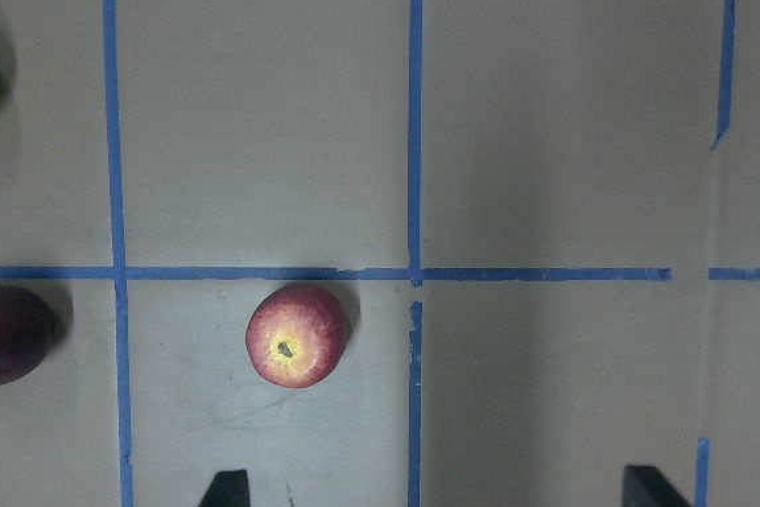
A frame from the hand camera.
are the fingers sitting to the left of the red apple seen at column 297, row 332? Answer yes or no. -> no
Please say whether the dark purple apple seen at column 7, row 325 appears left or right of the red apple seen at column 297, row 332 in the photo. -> left
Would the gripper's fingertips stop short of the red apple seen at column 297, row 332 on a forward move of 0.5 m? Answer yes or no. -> no
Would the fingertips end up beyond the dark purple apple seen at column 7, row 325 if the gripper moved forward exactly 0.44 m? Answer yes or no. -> yes
